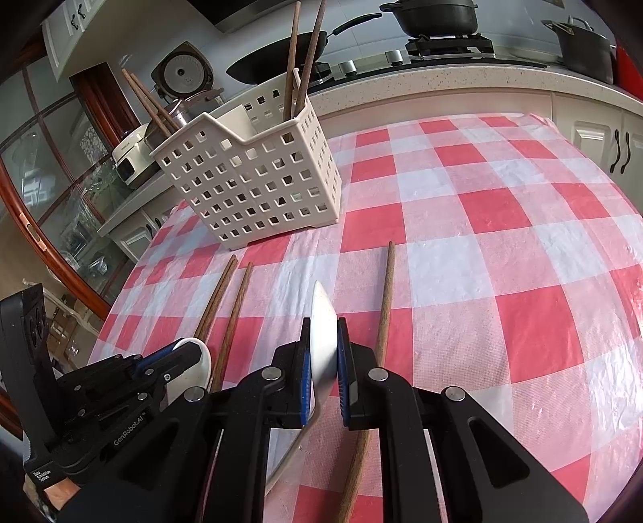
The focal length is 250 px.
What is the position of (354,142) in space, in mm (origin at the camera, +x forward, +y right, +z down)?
(372, 52, -204)

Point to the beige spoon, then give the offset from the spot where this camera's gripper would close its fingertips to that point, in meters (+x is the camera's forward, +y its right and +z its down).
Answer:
(322, 306), offset (-0.018, -0.001, -0.018)

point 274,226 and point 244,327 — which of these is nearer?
point 244,327

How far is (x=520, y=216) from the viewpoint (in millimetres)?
157

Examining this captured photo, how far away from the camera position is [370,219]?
0.736ft

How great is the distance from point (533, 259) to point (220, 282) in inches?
11.02

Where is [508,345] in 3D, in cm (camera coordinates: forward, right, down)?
(10.7, 10.6, 4.5)

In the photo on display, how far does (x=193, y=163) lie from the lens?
19.1 centimetres

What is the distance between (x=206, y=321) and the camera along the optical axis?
209 mm

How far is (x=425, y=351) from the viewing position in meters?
0.13

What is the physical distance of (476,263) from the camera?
0.15m

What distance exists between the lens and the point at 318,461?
0.11 meters

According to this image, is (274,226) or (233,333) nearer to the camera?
(233,333)

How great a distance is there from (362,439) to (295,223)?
0.20 meters

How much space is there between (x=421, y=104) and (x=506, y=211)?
11.24 inches

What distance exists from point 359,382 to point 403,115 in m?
0.44

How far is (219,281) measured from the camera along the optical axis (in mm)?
243
